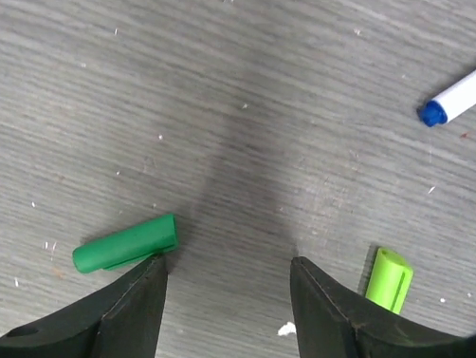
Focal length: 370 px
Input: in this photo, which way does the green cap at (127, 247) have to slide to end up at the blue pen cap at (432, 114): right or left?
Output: Right.
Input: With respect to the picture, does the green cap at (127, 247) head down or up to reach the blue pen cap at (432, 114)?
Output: Up.
